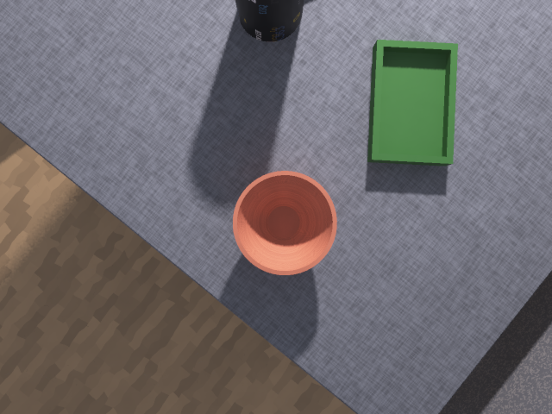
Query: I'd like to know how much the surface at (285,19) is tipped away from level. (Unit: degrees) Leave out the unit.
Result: 90
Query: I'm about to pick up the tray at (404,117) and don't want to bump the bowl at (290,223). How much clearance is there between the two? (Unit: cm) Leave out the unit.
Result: 7.3
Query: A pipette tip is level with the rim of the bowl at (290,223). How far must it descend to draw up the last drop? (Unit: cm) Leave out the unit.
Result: 4.9
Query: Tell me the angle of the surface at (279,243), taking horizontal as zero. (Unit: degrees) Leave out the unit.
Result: 53
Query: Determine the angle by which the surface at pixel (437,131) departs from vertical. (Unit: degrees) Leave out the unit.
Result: 90
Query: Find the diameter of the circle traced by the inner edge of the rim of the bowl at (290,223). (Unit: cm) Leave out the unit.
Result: 9.5
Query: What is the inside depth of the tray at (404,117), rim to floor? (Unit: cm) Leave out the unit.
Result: 1.2
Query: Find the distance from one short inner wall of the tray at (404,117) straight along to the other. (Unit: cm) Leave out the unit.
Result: 11.8
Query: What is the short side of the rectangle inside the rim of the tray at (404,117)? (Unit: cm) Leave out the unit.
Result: 7.4
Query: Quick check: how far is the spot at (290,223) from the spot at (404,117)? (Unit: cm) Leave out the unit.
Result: 17.5
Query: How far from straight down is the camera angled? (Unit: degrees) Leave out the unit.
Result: 1
